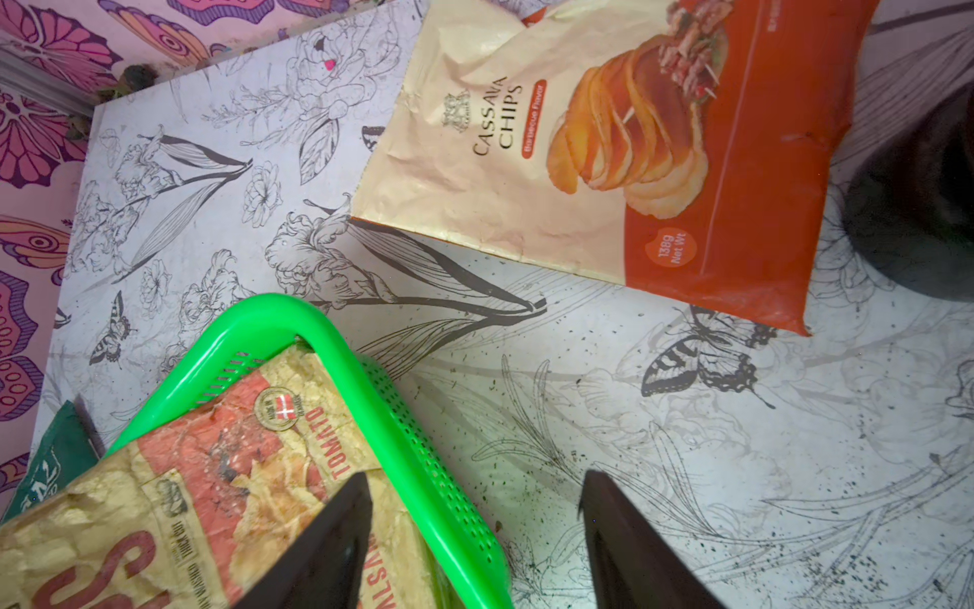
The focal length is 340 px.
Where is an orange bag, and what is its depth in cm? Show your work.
Location: (614, 140)
Opposite edges: (406, 75), (829, 164)
Apparent size = sqrt((829 - 406)^2 + (164 - 75)^2) = 432 px
True size ≈ 28.1 cm
Distance = focal length * true size / apparent size = 340 * 28.1 / 432 = 22.1 cm
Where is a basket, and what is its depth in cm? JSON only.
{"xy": [258, 326], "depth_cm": 20.4}
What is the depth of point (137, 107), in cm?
45.6
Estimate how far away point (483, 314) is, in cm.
25.4
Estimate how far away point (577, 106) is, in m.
0.227
